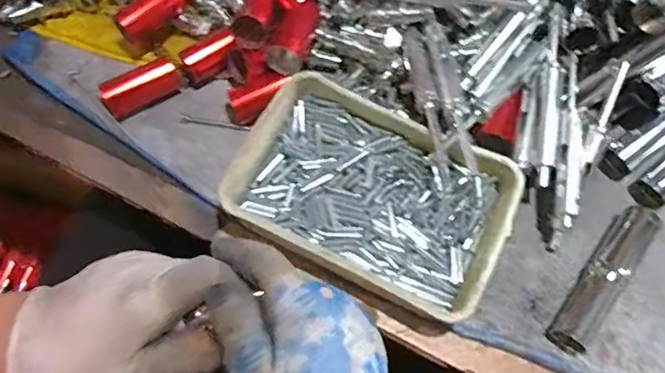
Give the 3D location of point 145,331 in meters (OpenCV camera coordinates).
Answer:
(-0.097, 0.075, 0.293)

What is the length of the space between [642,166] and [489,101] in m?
0.143

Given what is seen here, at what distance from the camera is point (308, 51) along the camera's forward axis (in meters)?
0.479

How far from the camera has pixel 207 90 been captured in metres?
0.492

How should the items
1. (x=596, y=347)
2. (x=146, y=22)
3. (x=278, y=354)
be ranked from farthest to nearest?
(x=146, y=22) > (x=596, y=347) > (x=278, y=354)

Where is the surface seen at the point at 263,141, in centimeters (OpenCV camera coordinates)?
(-5.3, -3.5, 43.9)

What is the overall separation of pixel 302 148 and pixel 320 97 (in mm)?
47

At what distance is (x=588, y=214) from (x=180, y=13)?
0.384 m

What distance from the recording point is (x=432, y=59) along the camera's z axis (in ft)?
1.526

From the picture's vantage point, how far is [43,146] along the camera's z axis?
464 mm

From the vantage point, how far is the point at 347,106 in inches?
18.38

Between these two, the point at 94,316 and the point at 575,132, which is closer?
the point at 94,316

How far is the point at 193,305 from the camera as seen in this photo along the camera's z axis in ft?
0.989

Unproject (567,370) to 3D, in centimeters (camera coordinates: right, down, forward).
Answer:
(17.3, 13.5, 41.6)

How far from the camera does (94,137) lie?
0.472 metres

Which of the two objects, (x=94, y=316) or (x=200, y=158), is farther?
(x=200, y=158)

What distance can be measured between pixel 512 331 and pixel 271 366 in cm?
22.6

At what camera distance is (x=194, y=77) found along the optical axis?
1.602 ft

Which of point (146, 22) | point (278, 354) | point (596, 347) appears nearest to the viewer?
point (278, 354)

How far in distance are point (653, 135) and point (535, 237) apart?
0.129m

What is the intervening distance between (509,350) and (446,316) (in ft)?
0.216

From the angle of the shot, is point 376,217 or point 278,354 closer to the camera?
point 278,354

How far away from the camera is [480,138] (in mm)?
462
